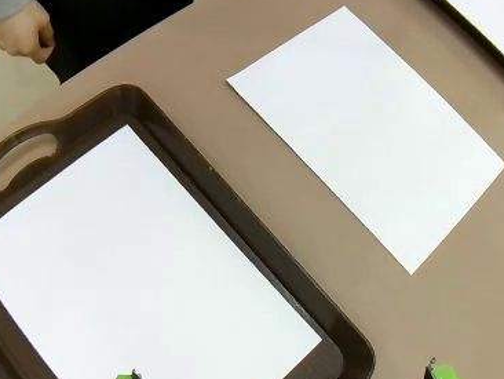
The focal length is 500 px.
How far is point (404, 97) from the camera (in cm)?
58.5
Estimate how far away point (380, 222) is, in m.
0.528
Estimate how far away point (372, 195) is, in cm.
53.6
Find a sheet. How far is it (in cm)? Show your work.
Pixel: (350, 106)
Endpoints: (289, 42), (458, 219)
Apparent span = sqrt((458 - 289)^2 + (219 - 42)^2) = 245 px
Physical span ≈ 29.2 cm
Depth = focal length * physical span / apparent span = 500 * 29.2 / 245 = 59.6 cm
